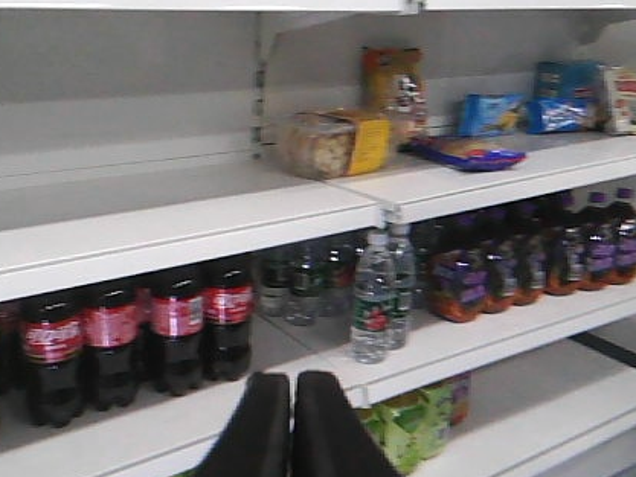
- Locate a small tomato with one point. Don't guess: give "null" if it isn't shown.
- null
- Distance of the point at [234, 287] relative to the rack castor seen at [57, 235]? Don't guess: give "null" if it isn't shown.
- null
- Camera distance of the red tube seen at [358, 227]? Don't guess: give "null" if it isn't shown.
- null
- Any dark cola bottles in view?
- Yep
